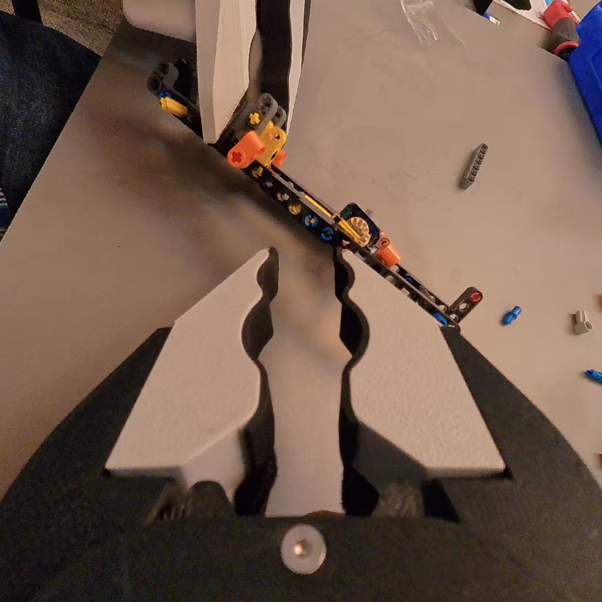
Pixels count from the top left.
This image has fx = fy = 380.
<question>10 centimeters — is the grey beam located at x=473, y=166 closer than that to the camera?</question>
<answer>Nope</answer>
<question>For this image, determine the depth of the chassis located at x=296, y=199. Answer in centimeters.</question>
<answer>17.2</answer>
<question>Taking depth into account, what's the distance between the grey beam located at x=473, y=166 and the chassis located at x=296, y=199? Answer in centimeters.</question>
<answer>18.2</answer>
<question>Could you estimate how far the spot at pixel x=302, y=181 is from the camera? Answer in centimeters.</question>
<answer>22.6</answer>
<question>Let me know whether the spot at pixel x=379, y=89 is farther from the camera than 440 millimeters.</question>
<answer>Nope</answer>
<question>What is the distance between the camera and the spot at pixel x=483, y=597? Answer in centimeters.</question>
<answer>4.6</answer>
